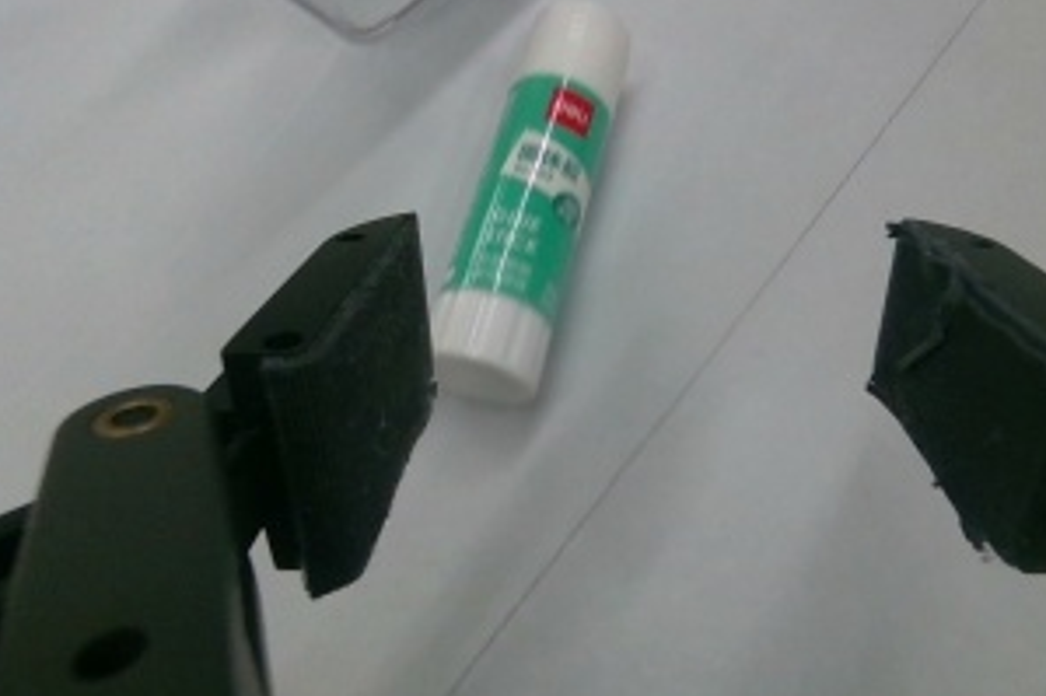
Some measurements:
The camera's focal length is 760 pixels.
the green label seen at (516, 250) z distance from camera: 153 millimeters
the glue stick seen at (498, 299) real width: 23 millimeters
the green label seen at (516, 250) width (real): 23 millimeters
